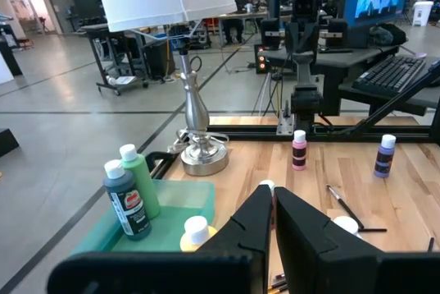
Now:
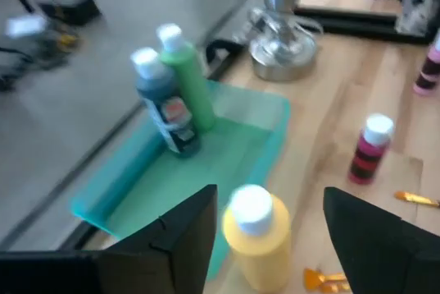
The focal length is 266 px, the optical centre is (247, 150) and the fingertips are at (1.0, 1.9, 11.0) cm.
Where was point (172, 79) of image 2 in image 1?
[131, 177]
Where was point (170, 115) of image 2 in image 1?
[128, 203]
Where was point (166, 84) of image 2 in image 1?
[127, 180]
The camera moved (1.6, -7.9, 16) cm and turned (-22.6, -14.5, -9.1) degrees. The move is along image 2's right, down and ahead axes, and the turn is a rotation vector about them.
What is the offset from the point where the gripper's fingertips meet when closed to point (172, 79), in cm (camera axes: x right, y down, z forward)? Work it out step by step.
In image 1: (131, 177)
Lens distortion: small
With the camera's turn undone = (131, 177) rotated by (22.6, 14.5, 9.1) degrees = (207, 58)
Parallax in x = 207 - 172 = 35 px
Pixels from centre = 207 - 247 = -40 px
Depth = (focal length · move right - pixels from centre · move ahead) / parallax = (266 · 1.6 - (-40) · 16) / 35 = (425.6 - (-640)) / 35 = 1065.6 / 35 = 30.4 cm
Right of the camera = (x - centre x) · depth / focal length = (172 - 247) · 30.4 / 266 = -8.6 cm
Down from the camera = (y - centre y) · depth / focal length = (79 - 150) · 30.4 / 266 = -8.1 cm
Offset = (right, down, depth) - fingertips = (-8.6, -8.1, 30.4) - (1.0, 1.9, 11.0) = (-9.6, -10.0, 19.4) cm
Would closing now pinch that exact spot? no
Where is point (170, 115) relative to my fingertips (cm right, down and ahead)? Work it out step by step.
In image 1: (128, 203)
Lens distortion: small
With the camera's turn undone = (128, 203) rotated by (22.6, 14.5, 9.1) degrees = (203, 83)
Parallax in x = 203 - 170 = 33 px
Pixels from centre = 203 - 247 = -44 px
Depth = (focal length · move right - pixels from centre · move ahead) / parallax = (266 · 1.6 - (-44) · 16) / 33 = (425.6 - (-704)) / 33 = 1129.6 / 33 = 34.2 cm
Right of the camera = (x - centre x) · depth / focal length = (170 - 247) · 34.2 / 266 = -9.9 cm
Down from the camera = (y - centre y) · depth / focal length = (115 - 150) · 34.2 / 266 = -4.5 cm
Offset = (right, down, depth) - fingertips = (-9.9, -4.5, 34.2) - (1.0, 1.9, 11.0) = (-10.9, -6.4, 23.2) cm
Would closing now pinch that exact spot? no
